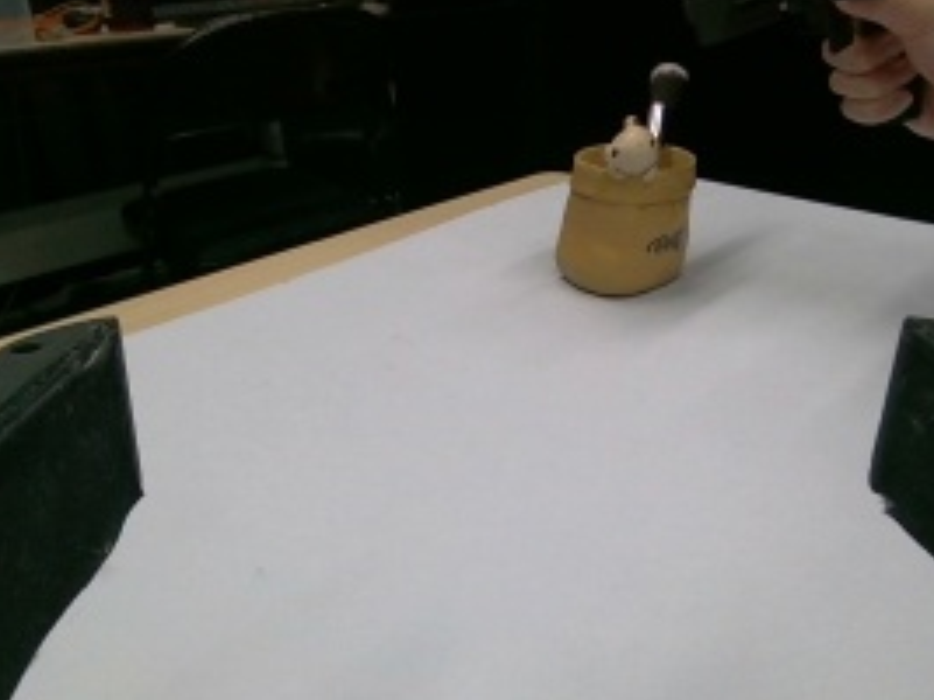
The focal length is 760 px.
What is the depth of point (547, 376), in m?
0.393
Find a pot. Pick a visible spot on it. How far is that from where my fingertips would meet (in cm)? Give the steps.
Where the fingertips would meet: at (519, 356), depth ≈ 11.2 cm
Pot: at (624, 222), depth ≈ 45.1 cm
Ahead = object depth − fingertip depth = 45.1 − 11.2 = 33.9 cm
Right of the fingertips ≈ 9.3 cm
Down from the fingertips ≈ -7.4 cm
Distance = √(ahead² + right² + down²) = √(33.9² + 9.3² + (-7.4)²) = 35.9 cm
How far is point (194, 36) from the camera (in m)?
1.063
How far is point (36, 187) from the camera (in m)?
1.809
